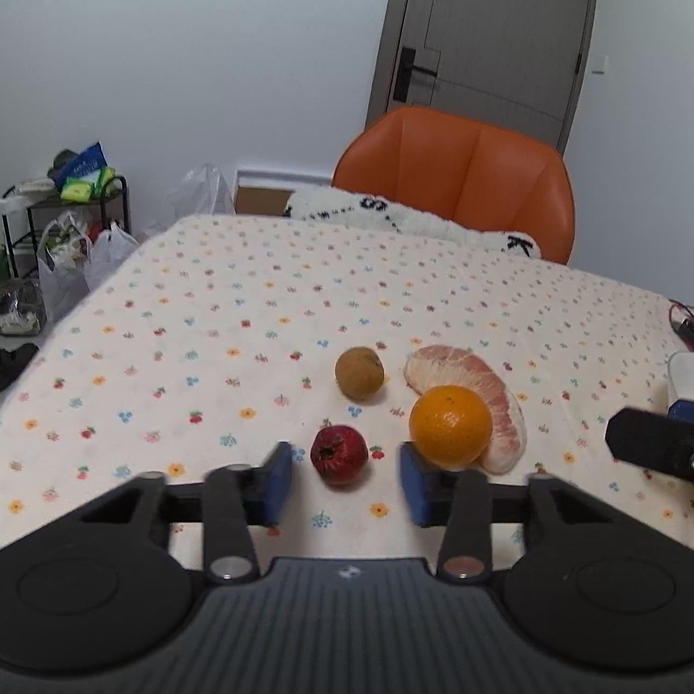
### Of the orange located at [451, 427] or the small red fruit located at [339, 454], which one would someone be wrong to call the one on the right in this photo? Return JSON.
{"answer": "the small red fruit"}

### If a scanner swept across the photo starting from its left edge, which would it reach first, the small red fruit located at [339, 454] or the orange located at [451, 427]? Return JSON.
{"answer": "the small red fruit"}

